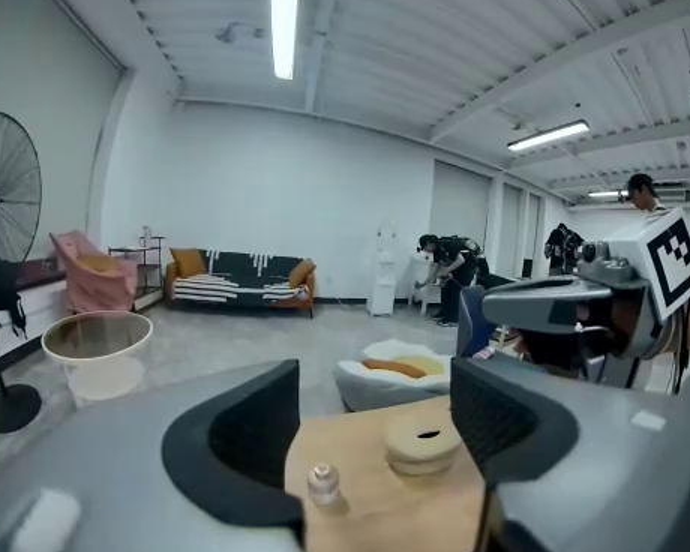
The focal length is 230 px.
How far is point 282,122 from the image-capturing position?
2.824 meters

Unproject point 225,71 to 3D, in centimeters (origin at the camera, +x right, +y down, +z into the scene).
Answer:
(-161.6, -247.6, 205.9)

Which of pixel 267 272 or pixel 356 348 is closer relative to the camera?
pixel 356 348

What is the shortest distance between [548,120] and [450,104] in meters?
1.419

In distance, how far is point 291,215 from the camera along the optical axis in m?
3.117

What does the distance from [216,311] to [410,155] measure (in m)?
3.620

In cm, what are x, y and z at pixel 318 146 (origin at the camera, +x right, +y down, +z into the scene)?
(-43.1, -187.8, 299.9)

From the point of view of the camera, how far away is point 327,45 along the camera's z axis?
5.294 ft

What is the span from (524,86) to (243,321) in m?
3.839

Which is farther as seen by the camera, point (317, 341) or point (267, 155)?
point (267, 155)

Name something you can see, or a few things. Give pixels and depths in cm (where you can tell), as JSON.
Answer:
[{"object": "striped sofa", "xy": [240, 281], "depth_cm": 268.3}, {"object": "block", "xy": [420, 444], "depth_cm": 47.1}, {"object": "bench", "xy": [375, 548]}, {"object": "container", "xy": [321, 485]}]

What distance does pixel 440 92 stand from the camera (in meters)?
2.056

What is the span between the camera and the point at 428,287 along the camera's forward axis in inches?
128.54

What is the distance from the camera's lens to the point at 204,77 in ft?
7.064

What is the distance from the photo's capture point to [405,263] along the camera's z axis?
3.606 metres

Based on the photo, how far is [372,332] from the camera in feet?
8.352

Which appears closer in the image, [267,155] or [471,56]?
[471,56]

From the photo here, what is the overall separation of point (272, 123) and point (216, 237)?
1780 mm
